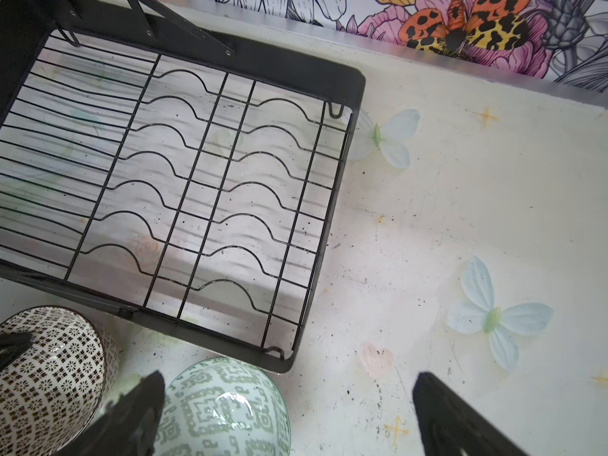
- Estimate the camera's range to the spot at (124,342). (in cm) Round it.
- around 26 cm
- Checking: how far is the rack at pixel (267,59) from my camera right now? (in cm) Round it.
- around 29 cm
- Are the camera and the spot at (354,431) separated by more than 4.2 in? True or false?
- true
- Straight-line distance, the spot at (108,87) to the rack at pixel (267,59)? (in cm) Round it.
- around 21 cm
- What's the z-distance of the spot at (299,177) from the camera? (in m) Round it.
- around 0.28 m
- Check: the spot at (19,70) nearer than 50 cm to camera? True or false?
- true
